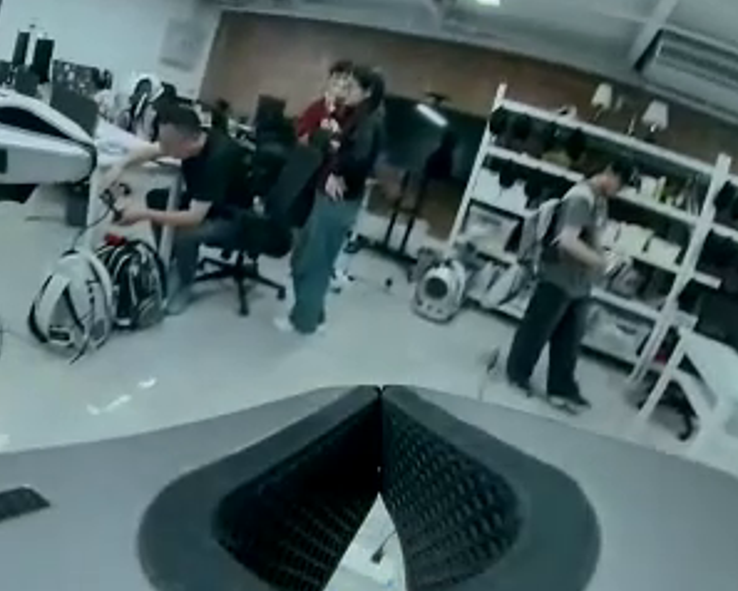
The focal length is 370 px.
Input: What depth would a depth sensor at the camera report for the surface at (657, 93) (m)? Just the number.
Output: 2.81
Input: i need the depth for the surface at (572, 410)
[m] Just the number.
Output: 2.40
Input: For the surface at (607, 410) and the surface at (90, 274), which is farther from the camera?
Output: surface at (607, 410)
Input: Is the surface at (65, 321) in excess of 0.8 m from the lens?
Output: Yes
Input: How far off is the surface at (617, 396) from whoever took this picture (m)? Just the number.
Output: 2.71
